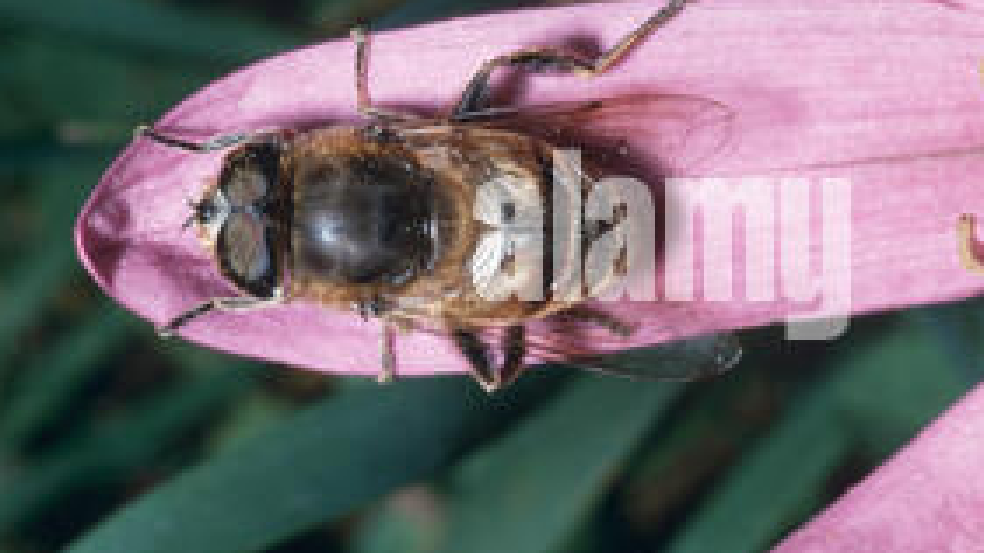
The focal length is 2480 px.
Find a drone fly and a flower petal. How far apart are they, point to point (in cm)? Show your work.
Drone fly: pixel (432, 222), depth: about 7.9 cm
Flower petal: pixel (782, 127), depth: about 7.9 cm
Offset across the image: about 1.2 cm
Depth offset = 7.9 - 7.9 = 0.0 cm
Distance = sqrt(offset across the image^2 + depth offset^2) = sqrt(1.2^2 + 0.0^2) = 1.2 cm
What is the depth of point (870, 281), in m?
0.080
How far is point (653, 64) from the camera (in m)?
0.079
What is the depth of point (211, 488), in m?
0.089
